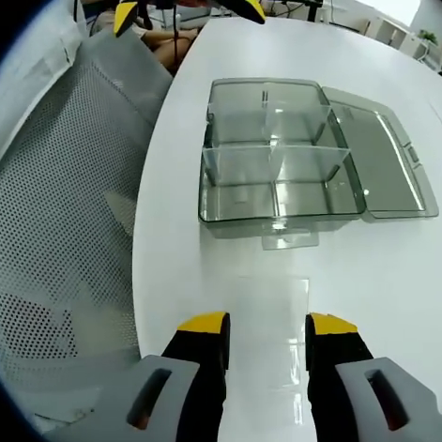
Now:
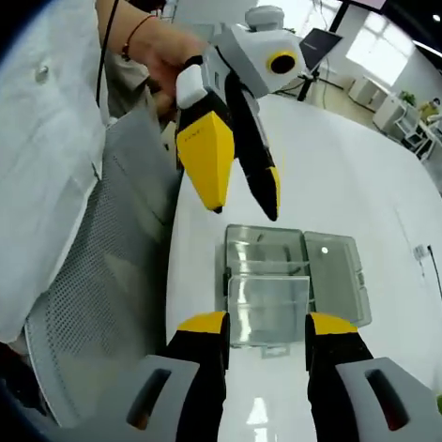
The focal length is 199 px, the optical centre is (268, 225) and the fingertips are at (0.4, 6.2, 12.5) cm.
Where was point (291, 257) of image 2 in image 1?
[311, 122]
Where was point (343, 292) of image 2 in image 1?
[391, 169]
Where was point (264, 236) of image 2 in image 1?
[268, 94]
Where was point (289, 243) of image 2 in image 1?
[306, 108]
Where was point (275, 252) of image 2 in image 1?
[288, 117]
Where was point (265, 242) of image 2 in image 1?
[271, 103]
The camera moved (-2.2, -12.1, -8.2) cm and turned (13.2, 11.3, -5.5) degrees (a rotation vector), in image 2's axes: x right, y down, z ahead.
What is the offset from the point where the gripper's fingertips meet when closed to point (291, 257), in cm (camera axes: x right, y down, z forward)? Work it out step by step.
In image 1: (311, 122)
Lens distortion: too large to triangulate
Estimated depth ≈ 32.1 cm
Right of the camera = (x - centre x) × depth / focal length = (291 - 268) × 32.1 / 199 = 3.7 cm
Down from the camera = (y - centre y) × depth / focal length = (257 - 225) × 32.1 / 199 = 5.2 cm
Offset = (right, down, depth) - fingertips = (3.7, 5.2, 32.1) - (0.4, 6.2, 12.5) = (3.3, -1.0, 19.6) cm
Is that point where the fingertips would close? no
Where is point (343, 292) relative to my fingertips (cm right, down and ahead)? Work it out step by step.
In image 1: (391, 169)
Lens distortion: too large to triangulate
Estimated depth ≈ 29.9 cm
Right of the camera ≈ 12.5 cm
Down from the camera ≈ 11.0 cm
Offset = (right, down, depth) - fingertips = (12.5, 11.0, 29.9) - (0.4, 6.2, 12.5) = (12.1, 4.8, 17.4) cm
Is that point where the fingertips would close? no
